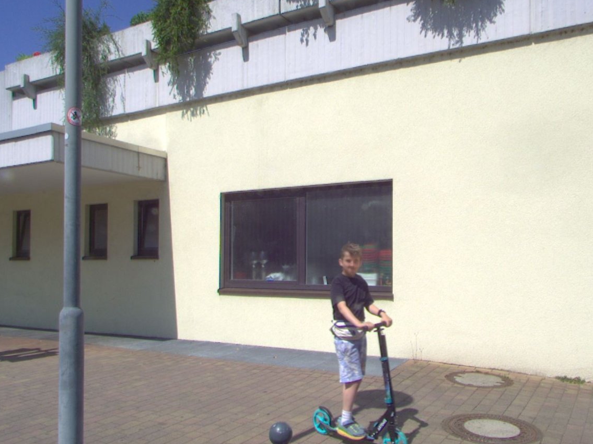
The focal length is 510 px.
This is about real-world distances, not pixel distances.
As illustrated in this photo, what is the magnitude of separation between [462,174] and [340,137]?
5.88 ft

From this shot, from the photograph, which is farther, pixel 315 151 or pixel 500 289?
pixel 315 151

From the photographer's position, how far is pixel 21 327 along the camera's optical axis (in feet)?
34.5

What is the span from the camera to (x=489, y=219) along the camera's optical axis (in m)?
6.20

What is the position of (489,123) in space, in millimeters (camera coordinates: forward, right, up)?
(6289, 2394, 1171)

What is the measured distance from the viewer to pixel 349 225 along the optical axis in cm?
728

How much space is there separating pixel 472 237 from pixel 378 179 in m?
1.48

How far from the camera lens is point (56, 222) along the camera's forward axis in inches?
413

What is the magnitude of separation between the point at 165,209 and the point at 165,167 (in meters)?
0.69

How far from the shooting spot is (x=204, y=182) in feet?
28.2

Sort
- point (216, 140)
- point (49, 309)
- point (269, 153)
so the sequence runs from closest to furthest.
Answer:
point (269, 153) < point (216, 140) < point (49, 309)

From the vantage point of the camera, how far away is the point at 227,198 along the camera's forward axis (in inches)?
332

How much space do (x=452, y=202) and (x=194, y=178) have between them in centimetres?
432

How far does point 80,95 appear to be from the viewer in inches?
105

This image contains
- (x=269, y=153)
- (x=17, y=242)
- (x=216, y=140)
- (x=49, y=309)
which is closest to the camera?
(x=269, y=153)

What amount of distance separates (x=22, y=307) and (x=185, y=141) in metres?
5.27

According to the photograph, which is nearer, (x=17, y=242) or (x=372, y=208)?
(x=372, y=208)

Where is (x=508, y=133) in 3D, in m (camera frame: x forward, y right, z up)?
(6.14, 2.56, 1.03)

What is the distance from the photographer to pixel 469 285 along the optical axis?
6254mm

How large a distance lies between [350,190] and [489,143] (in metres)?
2.01

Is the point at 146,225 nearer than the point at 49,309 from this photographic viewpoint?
Yes

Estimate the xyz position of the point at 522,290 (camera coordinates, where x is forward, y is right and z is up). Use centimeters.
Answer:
(593, 268, -78)

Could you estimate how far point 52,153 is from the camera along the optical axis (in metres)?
7.27
